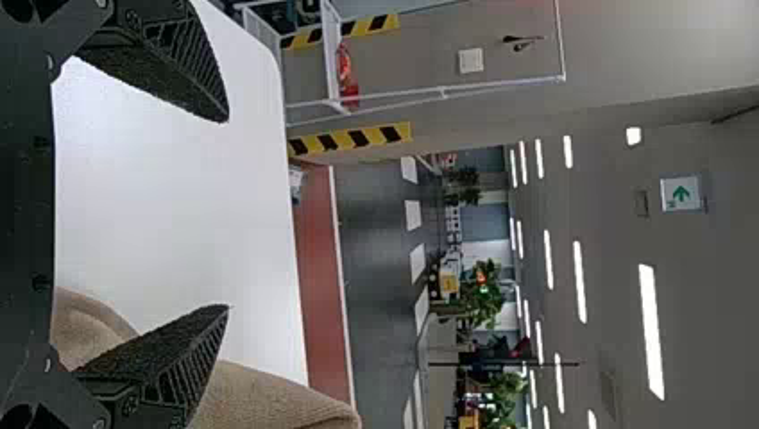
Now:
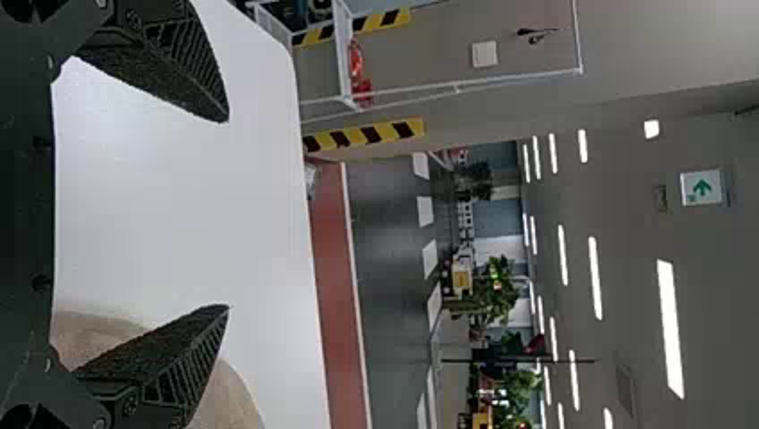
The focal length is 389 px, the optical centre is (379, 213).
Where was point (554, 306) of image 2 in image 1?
[539, 310]
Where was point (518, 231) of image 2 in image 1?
[504, 235]
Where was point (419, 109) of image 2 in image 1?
[406, 114]
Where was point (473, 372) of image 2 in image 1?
[460, 376]
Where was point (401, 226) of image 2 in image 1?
[389, 229]
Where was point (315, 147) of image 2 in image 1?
[303, 150]
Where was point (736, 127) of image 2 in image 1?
[712, 136]
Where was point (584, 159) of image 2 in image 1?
[569, 165]
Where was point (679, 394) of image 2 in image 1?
[659, 395]
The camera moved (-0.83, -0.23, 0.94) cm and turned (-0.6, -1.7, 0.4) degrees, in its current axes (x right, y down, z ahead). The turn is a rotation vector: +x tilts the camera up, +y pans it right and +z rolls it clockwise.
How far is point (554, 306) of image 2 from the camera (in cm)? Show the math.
Match in image 1: (539, 310)
Lens distortion: small
Without the rotation = (539, 310) rotated by (0.6, 1.7, -0.4) degrees = (553, 306)
Disparity in x = 553 - 554 = -1 px, too small to triangulate
Estimated depth ≈ 912.9 cm
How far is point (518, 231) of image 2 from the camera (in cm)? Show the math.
Match in image 1: (504, 235)
Lens distortion: small
Without the rotation = (504, 235) rotated by (0.6, 1.7, -0.4) degrees = (517, 230)
Disparity in x = 517 - 518 = -1 px, too small to triangulate
Estimated depth ≈ 1035.0 cm
